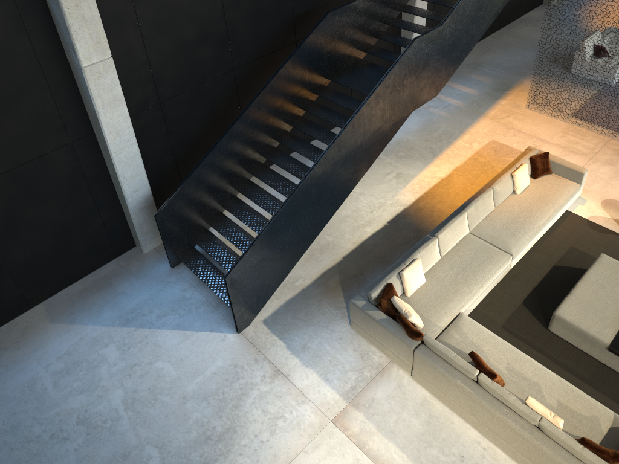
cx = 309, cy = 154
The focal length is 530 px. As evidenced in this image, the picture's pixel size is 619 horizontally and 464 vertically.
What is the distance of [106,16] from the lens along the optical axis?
696 cm

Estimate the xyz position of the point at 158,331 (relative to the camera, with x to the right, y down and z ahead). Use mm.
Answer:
(-2116, 2472, 7411)

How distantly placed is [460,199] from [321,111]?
113 inches

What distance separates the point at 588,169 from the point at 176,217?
7.27 metres

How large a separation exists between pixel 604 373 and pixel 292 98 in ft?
18.9

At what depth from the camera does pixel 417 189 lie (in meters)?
9.50

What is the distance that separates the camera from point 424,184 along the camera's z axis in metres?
9.59

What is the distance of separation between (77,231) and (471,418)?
592cm

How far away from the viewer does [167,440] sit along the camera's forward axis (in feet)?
20.3

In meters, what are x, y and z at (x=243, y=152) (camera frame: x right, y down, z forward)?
(-1.05, -0.03, 8.45)

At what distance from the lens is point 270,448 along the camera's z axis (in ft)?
19.7

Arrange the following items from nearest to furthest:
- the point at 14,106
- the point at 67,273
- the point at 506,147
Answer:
1. the point at 14,106
2. the point at 67,273
3. the point at 506,147

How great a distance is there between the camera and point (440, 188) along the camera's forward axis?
9.47m

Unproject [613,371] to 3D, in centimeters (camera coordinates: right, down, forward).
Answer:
(371, 265, 646)

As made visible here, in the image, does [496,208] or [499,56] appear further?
[499,56]

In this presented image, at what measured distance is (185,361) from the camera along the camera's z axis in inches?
275

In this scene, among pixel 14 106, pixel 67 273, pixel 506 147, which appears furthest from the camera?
pixel 506 147

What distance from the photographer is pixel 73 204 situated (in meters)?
7.70

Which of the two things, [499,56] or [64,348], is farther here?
[499,56]

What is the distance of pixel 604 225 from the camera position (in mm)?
8458

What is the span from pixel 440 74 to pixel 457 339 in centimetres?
398

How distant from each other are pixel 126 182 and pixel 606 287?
6.79 meters

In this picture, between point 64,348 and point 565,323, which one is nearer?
point 565,323
